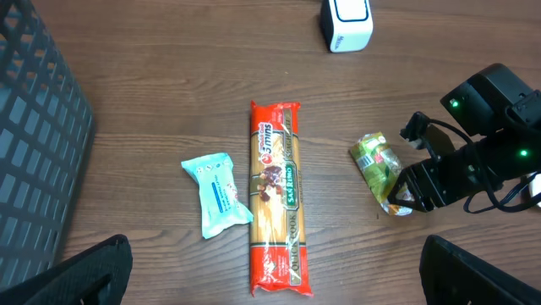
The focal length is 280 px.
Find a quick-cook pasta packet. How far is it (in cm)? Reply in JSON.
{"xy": [279, 259], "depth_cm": 38.6}
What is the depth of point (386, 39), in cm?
63.8
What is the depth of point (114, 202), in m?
0.420
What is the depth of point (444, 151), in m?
0.390
